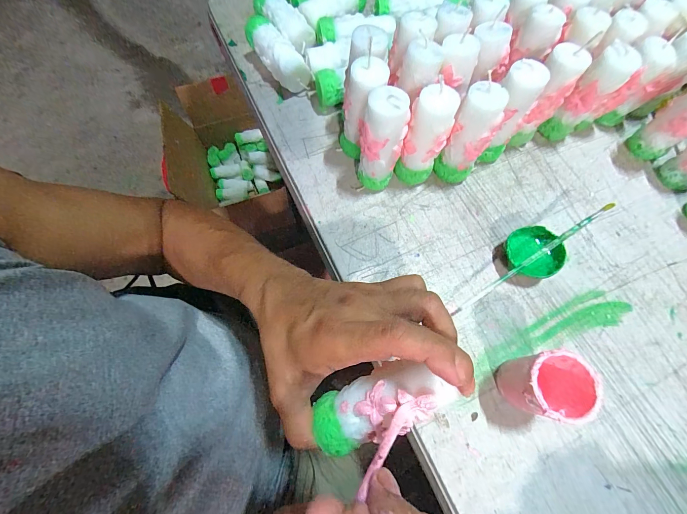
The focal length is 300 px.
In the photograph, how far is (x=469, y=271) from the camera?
32.4 centimetres

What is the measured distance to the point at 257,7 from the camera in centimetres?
43.5

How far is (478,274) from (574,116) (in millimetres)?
226

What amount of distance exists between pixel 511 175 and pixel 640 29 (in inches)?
7.65

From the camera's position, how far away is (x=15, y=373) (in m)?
0.168

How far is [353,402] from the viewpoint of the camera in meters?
0.211

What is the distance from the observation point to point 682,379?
0.289m

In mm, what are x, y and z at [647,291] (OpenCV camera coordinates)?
(320, 37, 321)

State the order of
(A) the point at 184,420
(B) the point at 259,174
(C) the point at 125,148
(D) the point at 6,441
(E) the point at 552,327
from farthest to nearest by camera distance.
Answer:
(C) the point at 125,148 → (B) the point at 259,174 → (E) the point at 552,327 → (A) the point at 184,420 → (D) the point at 6,441

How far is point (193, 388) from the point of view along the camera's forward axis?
0.285 meters

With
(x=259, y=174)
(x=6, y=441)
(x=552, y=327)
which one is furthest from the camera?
(x=259, y=174)

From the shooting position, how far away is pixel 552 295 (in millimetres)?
316

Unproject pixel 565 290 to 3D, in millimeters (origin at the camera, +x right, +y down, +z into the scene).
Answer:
(232, 35, 319)

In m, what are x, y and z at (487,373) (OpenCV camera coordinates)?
(0.135, 0.110, 0.287)

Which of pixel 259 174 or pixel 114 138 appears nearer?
pixel 259 174

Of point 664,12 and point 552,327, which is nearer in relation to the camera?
point 552,327

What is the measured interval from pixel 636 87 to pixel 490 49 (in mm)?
184

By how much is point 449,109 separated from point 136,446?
36.7 cm

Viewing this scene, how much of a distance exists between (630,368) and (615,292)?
0.076 m

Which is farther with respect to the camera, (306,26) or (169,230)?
(306,26)

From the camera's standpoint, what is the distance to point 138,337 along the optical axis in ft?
0.808

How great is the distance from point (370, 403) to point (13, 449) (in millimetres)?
193

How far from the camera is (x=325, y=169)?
36.8 centimetres
